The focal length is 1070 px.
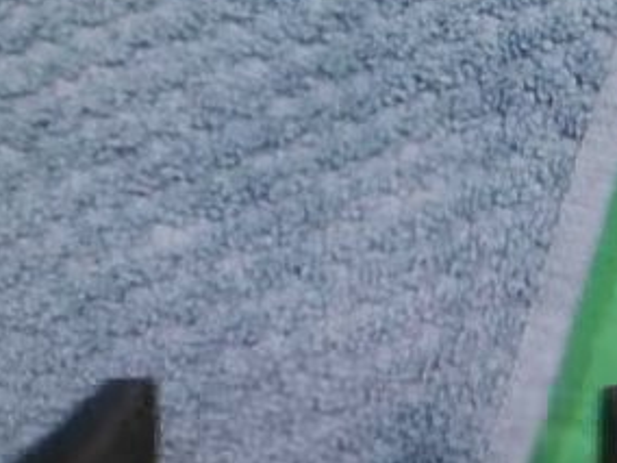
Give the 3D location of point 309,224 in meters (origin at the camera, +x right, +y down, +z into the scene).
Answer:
(0.000, -0.001, 0.192)

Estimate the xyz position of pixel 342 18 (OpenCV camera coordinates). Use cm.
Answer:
(0.6, -3.8, 18.9)

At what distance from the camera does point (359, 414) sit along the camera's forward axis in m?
0.190

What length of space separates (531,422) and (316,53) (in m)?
0.075

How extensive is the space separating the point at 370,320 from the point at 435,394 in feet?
0.056

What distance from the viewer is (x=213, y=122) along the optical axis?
0.627ft

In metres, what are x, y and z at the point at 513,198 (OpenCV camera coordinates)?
(0.036, -0.006, 0.188)

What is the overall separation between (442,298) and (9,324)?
3.01 inches

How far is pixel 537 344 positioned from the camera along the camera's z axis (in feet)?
0.616

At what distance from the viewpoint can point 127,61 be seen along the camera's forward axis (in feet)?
0.632

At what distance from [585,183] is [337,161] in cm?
4.4

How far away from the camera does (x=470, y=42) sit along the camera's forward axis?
18.5cm

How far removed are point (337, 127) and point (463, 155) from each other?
0.075 ft

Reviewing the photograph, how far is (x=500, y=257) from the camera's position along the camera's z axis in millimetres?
188

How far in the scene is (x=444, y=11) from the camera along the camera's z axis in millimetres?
187

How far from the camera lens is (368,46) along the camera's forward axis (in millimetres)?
189

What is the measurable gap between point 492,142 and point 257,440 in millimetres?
66

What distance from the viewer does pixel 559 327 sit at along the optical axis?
0.614 feet
